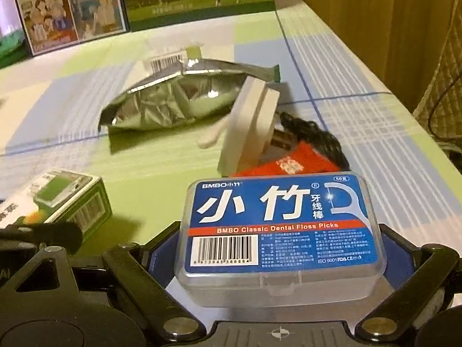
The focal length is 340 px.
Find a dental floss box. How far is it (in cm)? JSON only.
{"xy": [281, 233], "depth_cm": 12.1}
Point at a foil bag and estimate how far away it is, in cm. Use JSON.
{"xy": [181, 99], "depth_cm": 30.9}
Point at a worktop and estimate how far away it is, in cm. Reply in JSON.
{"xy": [349, 88], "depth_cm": 36.9}
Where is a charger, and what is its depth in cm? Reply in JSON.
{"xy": [251, 124], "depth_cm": 22.8}
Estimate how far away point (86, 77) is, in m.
0.432
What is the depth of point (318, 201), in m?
0.131
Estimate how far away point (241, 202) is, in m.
0.132
